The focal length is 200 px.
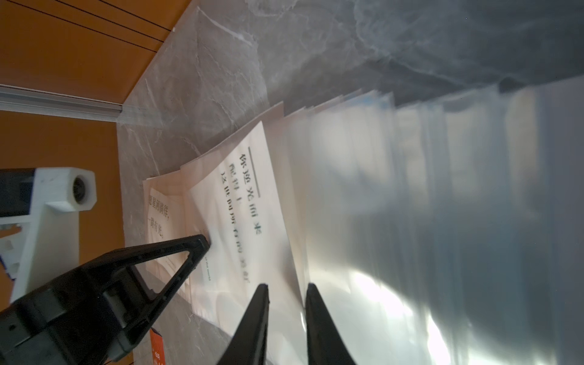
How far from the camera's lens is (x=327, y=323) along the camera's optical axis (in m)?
0.071

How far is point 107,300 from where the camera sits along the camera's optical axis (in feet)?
0.460

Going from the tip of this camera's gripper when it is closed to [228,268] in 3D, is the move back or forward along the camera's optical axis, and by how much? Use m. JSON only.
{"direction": "forward", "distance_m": 0.067}

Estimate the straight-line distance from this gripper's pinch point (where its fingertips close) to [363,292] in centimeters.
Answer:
3.8

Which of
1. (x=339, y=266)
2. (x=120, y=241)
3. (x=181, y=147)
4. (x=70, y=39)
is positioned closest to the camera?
(x=339, y=266)

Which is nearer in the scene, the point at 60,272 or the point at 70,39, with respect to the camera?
the point at 60,272

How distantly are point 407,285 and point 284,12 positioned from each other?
16.8cm

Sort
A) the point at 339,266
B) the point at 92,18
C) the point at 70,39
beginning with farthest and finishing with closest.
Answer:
the point at 70,39, the point at 92,18, the point at 339,266

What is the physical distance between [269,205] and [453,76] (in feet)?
0.333

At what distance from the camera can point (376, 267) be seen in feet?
0.316

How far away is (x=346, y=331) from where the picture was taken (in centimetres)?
10.7

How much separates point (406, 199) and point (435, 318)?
0.151 ft

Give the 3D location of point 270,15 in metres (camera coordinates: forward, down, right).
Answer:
(0.151, -0.112, -0.011)

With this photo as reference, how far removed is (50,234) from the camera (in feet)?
0.474

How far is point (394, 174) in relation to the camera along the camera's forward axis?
88mm

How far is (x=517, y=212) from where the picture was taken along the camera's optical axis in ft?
0.229

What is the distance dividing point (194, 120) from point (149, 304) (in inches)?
6.93

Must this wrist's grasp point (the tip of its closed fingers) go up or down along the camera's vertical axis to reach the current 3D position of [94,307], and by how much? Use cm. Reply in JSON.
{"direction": "down", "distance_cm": 3.1}

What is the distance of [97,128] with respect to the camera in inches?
22.34

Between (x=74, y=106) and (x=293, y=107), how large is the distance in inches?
26.82

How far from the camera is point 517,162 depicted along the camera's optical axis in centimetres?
6.9

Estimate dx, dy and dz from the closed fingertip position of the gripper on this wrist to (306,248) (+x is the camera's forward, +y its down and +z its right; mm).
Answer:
(24, -13, 12)

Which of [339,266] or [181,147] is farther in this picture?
[181,147]

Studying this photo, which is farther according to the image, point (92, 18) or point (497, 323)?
point (92, 18)

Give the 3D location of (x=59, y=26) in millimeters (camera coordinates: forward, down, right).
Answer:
(304, -210, -338)

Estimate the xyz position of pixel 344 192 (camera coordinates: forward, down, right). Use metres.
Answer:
(0.103, 0.007, 0.030)
